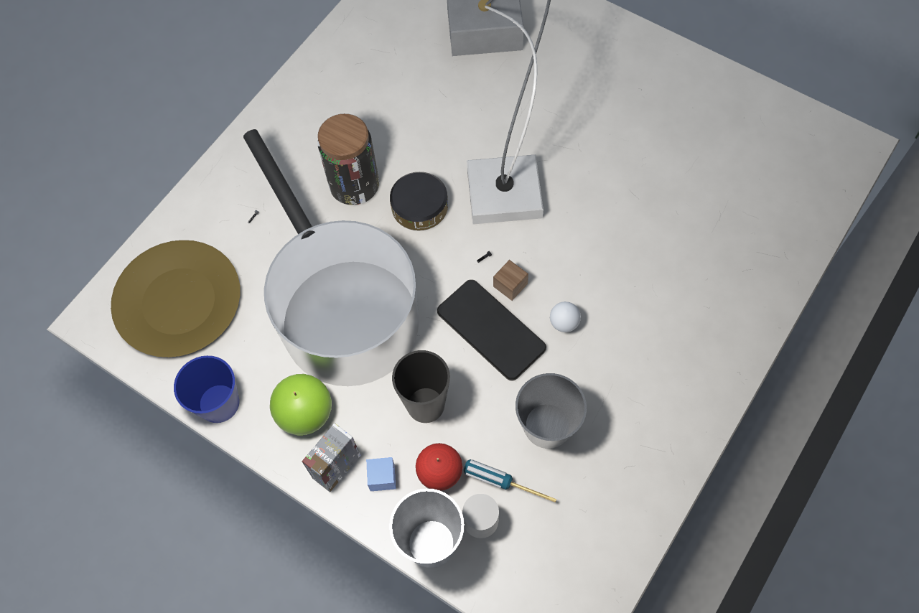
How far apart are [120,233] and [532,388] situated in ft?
4.89

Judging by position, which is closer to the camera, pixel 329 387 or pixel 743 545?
pixel 743 545

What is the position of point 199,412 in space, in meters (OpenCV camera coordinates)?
(-0.333, 0.136, 1.260)

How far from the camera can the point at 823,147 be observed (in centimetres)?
149.4

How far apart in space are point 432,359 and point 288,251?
0.25m

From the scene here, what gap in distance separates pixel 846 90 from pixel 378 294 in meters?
1.68

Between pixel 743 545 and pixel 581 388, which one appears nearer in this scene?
pixel 743 545

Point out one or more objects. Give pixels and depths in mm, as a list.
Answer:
- cup (550, 409): 1327 mm

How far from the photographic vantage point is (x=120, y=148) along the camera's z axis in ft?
8.26

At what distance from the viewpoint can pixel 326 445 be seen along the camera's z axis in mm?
1229

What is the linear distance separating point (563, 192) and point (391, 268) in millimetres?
287

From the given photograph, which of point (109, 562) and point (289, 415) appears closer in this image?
point (289, 415)

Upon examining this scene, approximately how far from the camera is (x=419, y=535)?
4.137 ft

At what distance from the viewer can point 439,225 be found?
1.45 metres

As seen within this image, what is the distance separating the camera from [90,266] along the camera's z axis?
2.38m

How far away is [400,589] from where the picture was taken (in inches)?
80.42

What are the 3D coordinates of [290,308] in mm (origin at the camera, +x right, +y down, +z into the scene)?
(-241, 3, 1399)

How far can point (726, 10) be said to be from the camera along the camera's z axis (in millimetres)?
2655
